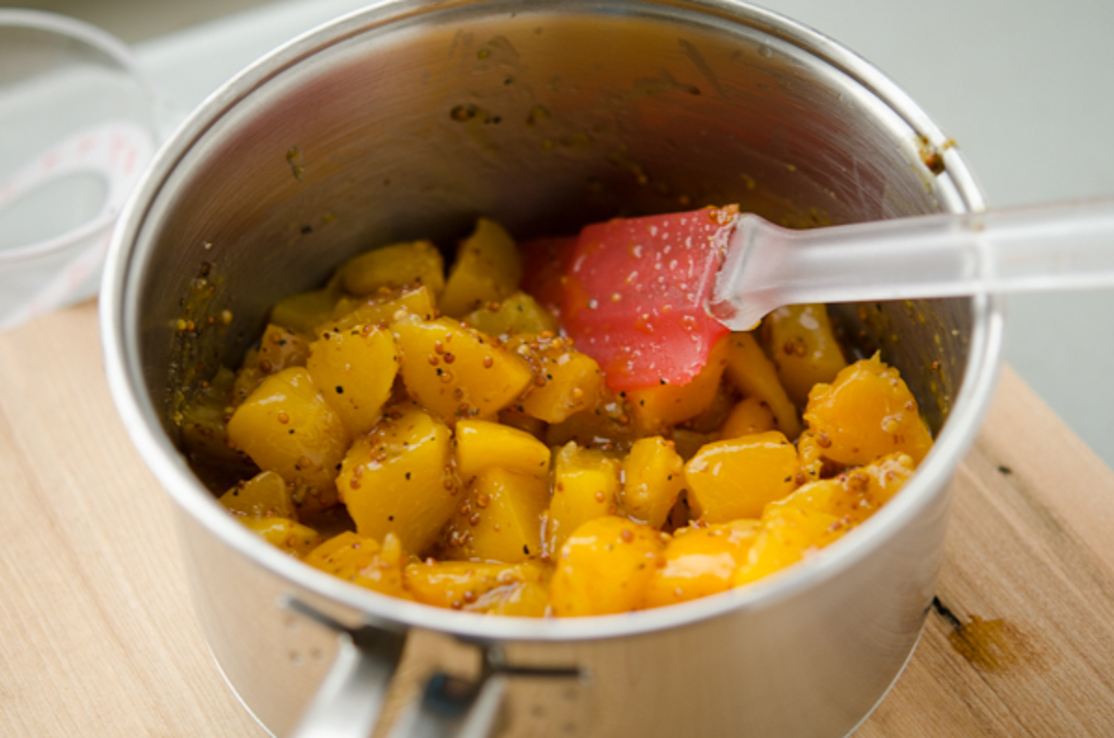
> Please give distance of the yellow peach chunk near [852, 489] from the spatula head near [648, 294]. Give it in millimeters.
72 millimeters
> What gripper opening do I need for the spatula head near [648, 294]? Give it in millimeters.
42 millimeters
